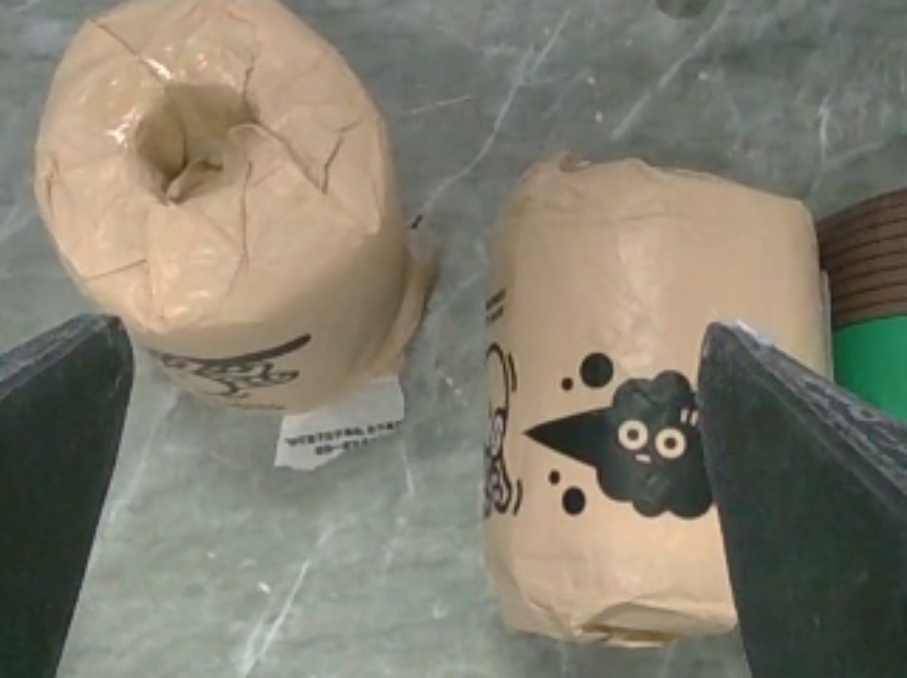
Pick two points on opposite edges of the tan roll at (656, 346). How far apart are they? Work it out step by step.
Real span ≈ 13.2 cm
Edges: (656, 170), (656, 639)
Apparent span = 639 − 170 = 469 px
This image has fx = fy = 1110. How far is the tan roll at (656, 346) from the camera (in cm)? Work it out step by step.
Depth = focal length × real span ÷ apparent span = 1110 × 13.2 ÷ 469 = 31.2 cm
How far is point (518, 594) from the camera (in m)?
0.314
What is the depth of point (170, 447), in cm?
39.9
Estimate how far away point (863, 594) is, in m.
0.096
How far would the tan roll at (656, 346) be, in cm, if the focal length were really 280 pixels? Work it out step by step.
Depth = focal length × real span ÷ apparent span = 280 × 13.2 ÷ 469 = 7.9 cm
